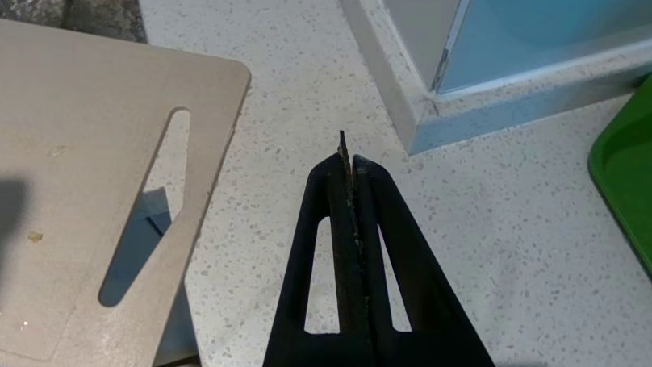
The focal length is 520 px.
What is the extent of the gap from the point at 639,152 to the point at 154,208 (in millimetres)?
351

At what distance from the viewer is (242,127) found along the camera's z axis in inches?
14.99

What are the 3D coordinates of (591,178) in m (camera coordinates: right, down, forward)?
(0.187, -0.003, 0.372)

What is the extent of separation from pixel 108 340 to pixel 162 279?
4.8cm

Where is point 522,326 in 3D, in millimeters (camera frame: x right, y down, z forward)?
(123, 90, 328)

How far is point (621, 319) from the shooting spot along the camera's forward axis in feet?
1.088

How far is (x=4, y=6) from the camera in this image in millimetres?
692

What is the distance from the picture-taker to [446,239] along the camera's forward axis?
351 millimetres

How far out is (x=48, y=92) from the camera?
38.1cm

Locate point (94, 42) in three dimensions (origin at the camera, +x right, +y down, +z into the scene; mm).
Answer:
(-185, -113, 402)

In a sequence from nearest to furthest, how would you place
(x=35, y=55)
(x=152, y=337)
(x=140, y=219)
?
(x=152, y=337)
(x=140, y=219)
(x=35, y=55)

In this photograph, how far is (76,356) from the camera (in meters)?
0.303

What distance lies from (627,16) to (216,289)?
31.8 centimetres

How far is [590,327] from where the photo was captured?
32.9 centimetres

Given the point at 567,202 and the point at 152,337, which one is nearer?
the point at 152,337

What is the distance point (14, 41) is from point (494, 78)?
1.199 feet

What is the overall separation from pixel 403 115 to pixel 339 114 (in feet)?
0.173

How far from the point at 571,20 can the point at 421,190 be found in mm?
141

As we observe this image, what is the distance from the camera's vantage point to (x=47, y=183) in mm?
350

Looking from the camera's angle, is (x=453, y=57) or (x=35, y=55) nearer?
(x=453, y=57)

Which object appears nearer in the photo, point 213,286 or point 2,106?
point 213,286

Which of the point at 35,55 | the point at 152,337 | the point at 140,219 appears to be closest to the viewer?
the point at 152,337

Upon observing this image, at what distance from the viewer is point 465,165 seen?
375 millimetres
